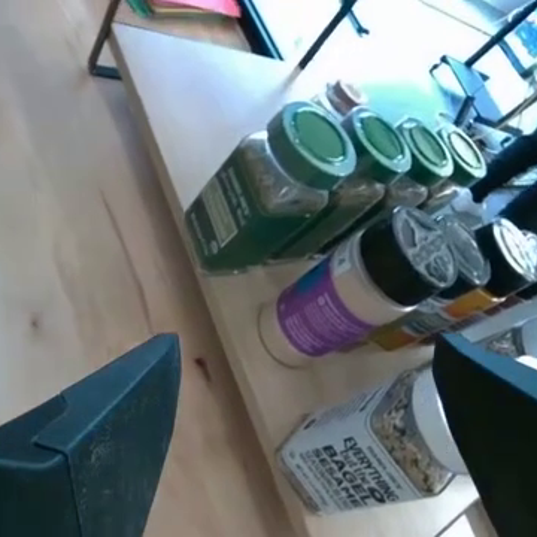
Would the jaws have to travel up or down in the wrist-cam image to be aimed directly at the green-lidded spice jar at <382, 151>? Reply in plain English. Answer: That's a move up.
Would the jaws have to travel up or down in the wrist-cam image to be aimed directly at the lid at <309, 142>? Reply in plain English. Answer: That's a move up.
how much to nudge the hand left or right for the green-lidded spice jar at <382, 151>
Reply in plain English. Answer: Just about 0.053 metres right.
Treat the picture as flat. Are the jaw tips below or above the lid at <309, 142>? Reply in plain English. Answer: The jaw tips appear below the lid at <309, 142> in the picture.
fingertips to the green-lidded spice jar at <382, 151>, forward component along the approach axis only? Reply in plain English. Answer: 0.169 metres or so.
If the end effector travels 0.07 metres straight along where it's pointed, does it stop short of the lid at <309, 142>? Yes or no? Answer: yes
